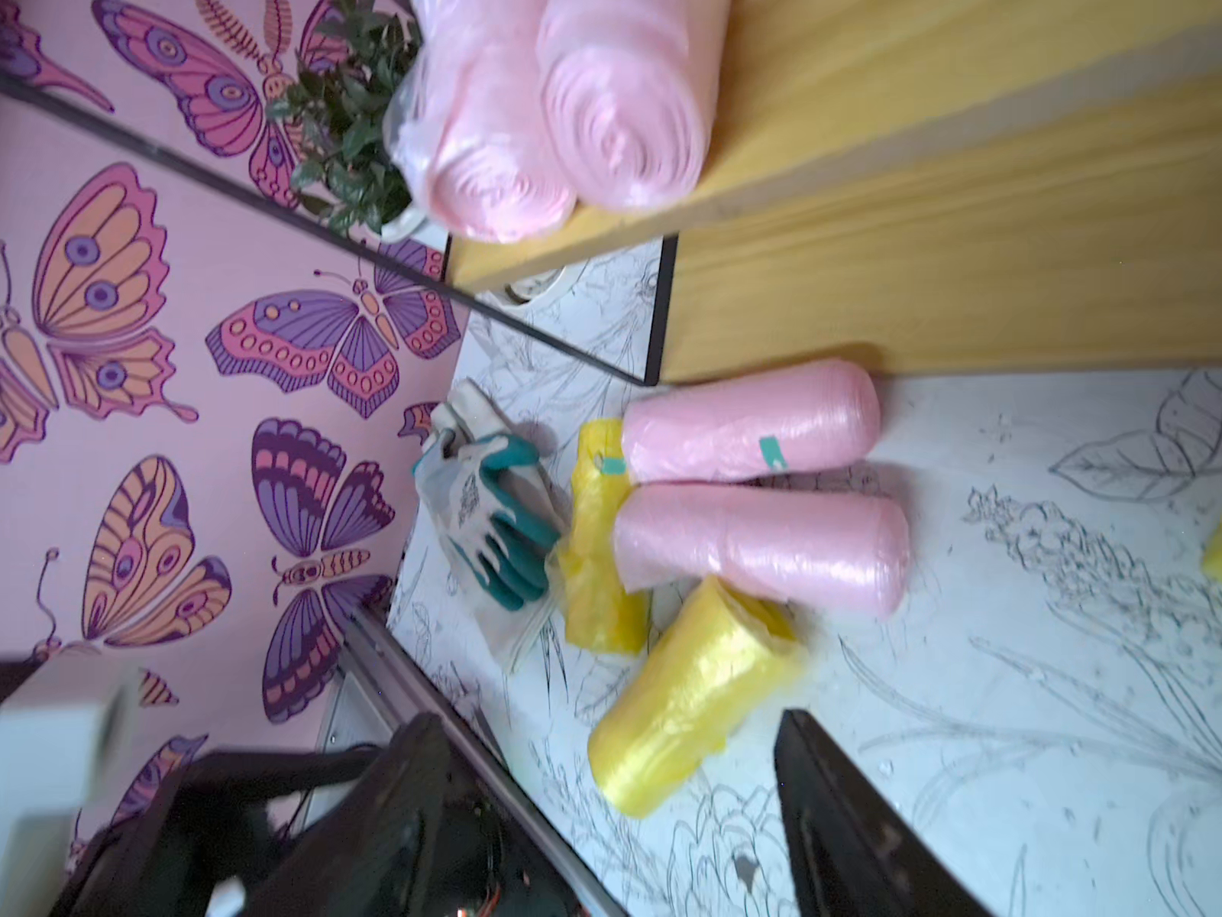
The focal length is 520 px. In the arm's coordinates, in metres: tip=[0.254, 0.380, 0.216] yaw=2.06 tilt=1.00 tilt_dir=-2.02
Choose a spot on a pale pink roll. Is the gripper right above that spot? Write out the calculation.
Pale pink roll: pixel (796, 545)
Spot straight below the gripper: (910, 668)
Gap right in the image ≈ -0.029 m
Gap up in the image ≈ 0.050 m
Image right, in the arm's axes = (cos(yaw), sin(yaw)) = (cos(2.06), sin(2.06)) = (-0.470, 0.883)
Image up, in the arm's axes = (-sin(yaw), cos(yaw)) = (-0.883, -0.470)
Move = gap right × image right + gap up × image up = -0.029 × (-0.470, 0.883) + 0.050 × (-0.883, -0.470) = (-0.031, -0.049) m
New position = tip + move = (0.254, 0.380) + (-0.031, -0.049) = (0.223, 0.331) m
Length of the move = √((-0.031)² + (-0.049)²) = 0.058 m
Lined up (within 0.02 m)? 0.058 ≥ 0.02, so no
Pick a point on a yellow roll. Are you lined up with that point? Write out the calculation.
Yellow roll: pixel (730, 651)
Spot straight below the gripper: (910, 668)
Gap right in the image ≈ -0.065 m
Gap up in the image ≈ 0.005 m
Image right, in the arm's axes = (cos(yaw), sin(yaw)) = (cos(2.06), sin(2.06)) = (-0.470, 0.883)
Image up, in the arm's axes = (-sin(yaw), cos(yaw)) = (-0.883, -0.470)
Move = gap right × image right + gap up × image up = -0.065 × (-0.470, 0.883) + 0.005 × (-0.883, -0.470) = (0.026, -0.060) m
New position = tip + move = (0.254, 0.380) + (0.026, -0.060) = (0.280, 0.320) m
Length of the move = √(0.026² + (-0.060)²) = 0.065 m
Lined up (within 0.02 m)? 0.065 ≥ 0.02, so no
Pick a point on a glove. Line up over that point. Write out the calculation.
Glove: pixel (501, 539)
Spot straight below the gripper: (910, 668)
Gap right in the image ≈ -0.263 m
Gap up in the image ≈ 0.071 m
Image right, in the arm's axes = (cos(yaw), sin(yaw)) = (cos(2.06), sin(2.06)) = (-0.470, 0.883)
Image up, in the arm's axes = (-sin(yaw), cos(yaw)) = (-0.883, -0.470)
Move = gap right × image right + gap up × image up = -0.263 × (-0.470, 0.883) + 0.071 × (-0.883, -0.470) = (0.061, -0.266) m
New position = tip + move = (0.254, 0.380) + (0.061, -0.266) = (0.315, 0.114) m
Length of the move = √(0.061² + (-0.266)²) = 0.273 m
Lined up to begin with (within 0.02 m)? 0.273 ≥ 0.02, so no
